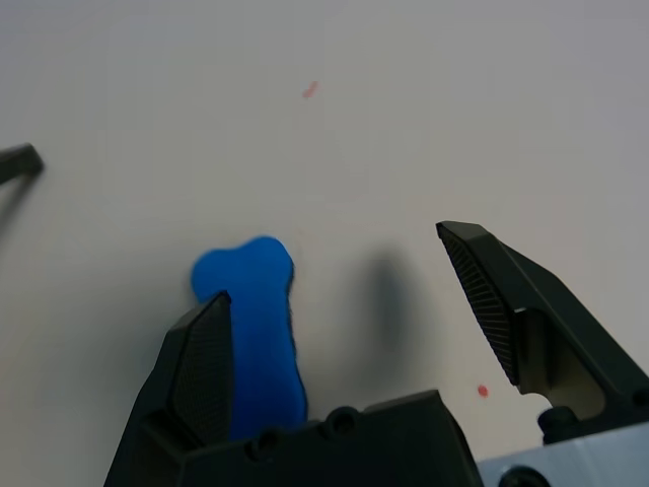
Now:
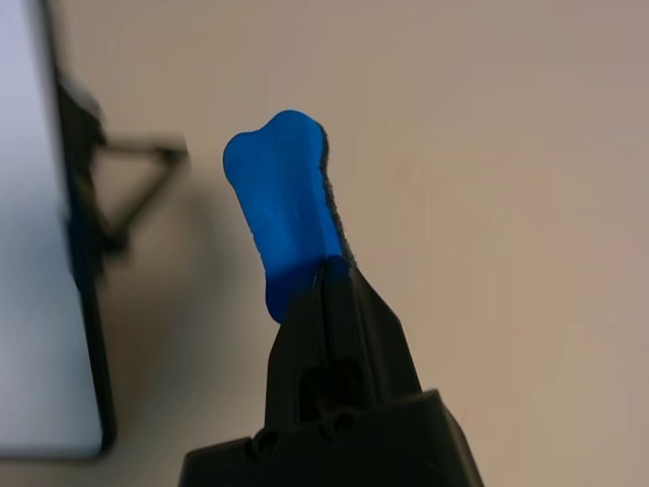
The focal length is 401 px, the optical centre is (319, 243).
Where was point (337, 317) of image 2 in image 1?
on the gripper
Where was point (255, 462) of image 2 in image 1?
on the gripper
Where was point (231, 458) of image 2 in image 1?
on the gripper
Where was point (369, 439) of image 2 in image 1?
on the gripper
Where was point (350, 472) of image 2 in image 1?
on the gripper
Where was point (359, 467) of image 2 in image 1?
on the gripper
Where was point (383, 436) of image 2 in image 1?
on the gripper
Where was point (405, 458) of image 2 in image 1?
on the gripper
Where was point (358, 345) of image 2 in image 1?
on the gripper
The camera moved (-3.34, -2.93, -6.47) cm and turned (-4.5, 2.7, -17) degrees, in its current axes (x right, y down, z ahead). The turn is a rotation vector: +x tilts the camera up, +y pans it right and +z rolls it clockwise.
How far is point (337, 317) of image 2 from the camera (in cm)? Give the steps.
Match in image 1: it moves with the camera, so can't triangulate
Depth by eye ≈ 9.3 cm
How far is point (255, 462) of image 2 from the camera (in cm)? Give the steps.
Match in image 1: it moves with the camera, so can't triangulate
Depth by eye ≈ 6.5 cm
